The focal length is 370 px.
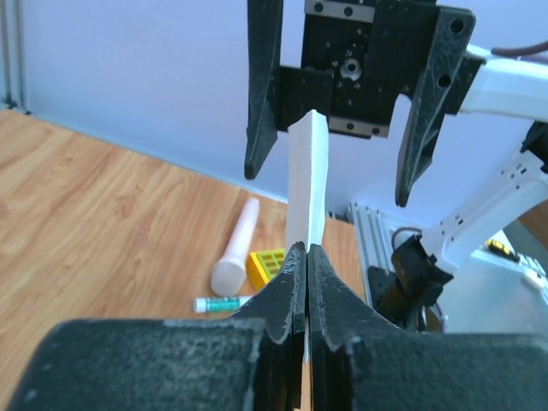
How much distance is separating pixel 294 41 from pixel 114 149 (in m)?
0.392

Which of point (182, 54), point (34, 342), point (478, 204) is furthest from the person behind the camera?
point (182, 54)

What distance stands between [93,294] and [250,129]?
36.7 centimetres

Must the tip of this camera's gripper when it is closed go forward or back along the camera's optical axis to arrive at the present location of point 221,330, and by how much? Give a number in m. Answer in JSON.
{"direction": "back", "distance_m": 0.114}

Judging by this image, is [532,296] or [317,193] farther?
[532,296]

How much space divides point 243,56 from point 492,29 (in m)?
0.454

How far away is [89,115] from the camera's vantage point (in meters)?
0.797

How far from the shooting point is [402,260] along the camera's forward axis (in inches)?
22.23

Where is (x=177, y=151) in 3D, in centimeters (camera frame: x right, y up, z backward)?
(-20.8, 11.7, -83.3)

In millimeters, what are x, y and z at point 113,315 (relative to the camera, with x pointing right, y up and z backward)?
(-195, -135, -471)

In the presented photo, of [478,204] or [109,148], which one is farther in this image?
[109,148]

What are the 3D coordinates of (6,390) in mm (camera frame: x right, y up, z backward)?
(-256, -178, -379)

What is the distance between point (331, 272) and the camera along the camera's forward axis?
0.356ft

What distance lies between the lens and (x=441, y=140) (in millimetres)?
772

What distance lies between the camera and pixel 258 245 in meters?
0.653

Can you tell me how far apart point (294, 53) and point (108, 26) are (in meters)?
0.337

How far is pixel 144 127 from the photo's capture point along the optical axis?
80.4 centimetres

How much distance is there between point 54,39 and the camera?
2.342ft

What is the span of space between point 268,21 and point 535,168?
15.72 inches

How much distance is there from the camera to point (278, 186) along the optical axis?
840mm

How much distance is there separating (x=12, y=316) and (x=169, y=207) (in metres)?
0.274

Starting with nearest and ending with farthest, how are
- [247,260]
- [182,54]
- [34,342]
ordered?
1. [34,342]
2. [247,260]
3. [182,54]

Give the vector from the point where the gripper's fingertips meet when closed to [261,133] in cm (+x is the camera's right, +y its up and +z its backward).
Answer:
(-2.1, 6.4, -8.3)

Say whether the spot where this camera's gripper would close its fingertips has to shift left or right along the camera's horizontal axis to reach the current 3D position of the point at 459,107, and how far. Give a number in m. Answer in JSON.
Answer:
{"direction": "right", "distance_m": 0.169}

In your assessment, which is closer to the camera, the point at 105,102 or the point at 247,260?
the point at 247,260

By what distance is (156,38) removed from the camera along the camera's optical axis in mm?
700

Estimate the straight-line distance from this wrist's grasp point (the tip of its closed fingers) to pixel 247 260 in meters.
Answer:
0.454
